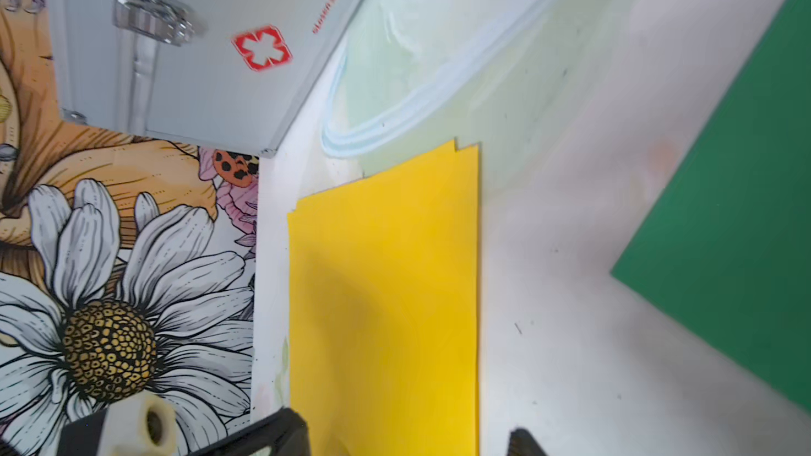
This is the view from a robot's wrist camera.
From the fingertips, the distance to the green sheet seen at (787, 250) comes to 4 inches.
